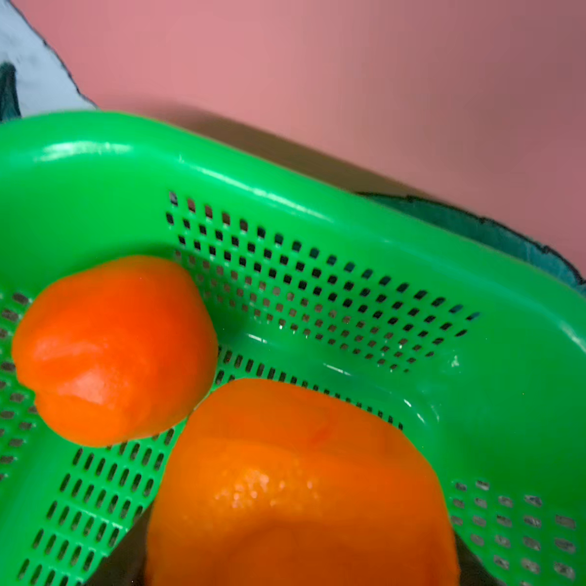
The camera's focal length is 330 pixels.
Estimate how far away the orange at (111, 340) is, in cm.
12.0
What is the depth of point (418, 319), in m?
0.139
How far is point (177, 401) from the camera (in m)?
0.130
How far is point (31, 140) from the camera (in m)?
0.112
